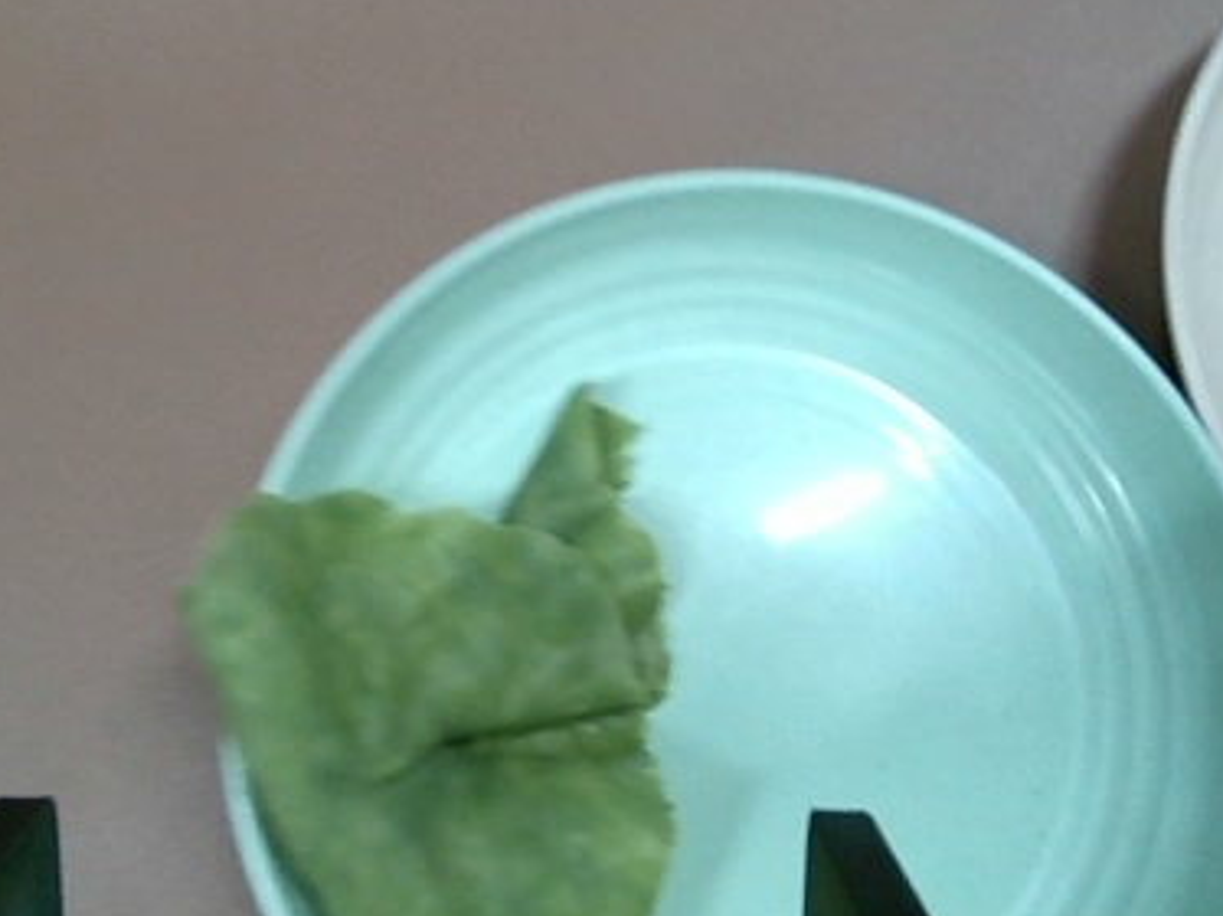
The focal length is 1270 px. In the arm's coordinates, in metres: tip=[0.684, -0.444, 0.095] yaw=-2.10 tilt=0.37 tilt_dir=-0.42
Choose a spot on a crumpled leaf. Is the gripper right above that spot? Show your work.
Crumpled leaf: pixel (456, 721)
Going straight down, the gripper lands at: (478, 835)
Offset right in the image ≈ -0.004 m
Offset up in the image ≈ 0.021 m
Image right, in the arm's axes = (cos(yaw), sin(yaw)) = (cos(-2.10), sin(-2.10)) = (-0.505, -0.863)
Image up, in the arm's axes = (-sin(yaw), cos(yaw)) = (0.863, -0.505)
Move = offset right * image right + offset up * image up = -0.004 * (-0.505, -0.863) + 0.021 * (0.863, -0.505) = (0.020, -0.007) m
New position = tip + move = (0.684, -0.444) + (0.020, -0.007) = (0.704, -0.451) m
Distance to move = sqrt(0.020^2 + (-0.007)^2) = 0.021 m
Lined up (within 0.02 m)? 0.021 >= 0.02, so no
